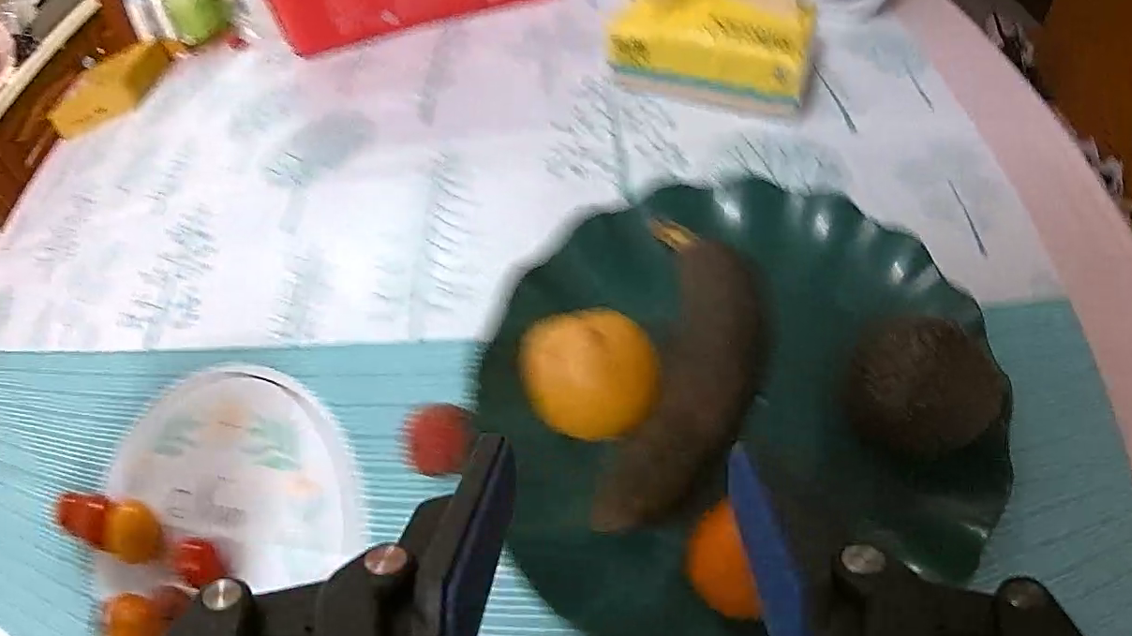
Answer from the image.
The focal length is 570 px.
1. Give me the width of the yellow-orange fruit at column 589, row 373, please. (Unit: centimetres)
5.4
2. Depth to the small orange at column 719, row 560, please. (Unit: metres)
0.178
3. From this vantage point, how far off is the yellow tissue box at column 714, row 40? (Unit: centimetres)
33.4
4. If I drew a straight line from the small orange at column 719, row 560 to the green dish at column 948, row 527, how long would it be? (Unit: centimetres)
10.1
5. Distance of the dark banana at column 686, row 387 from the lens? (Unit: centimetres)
21.8
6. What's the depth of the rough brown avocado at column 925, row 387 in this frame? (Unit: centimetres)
19.4
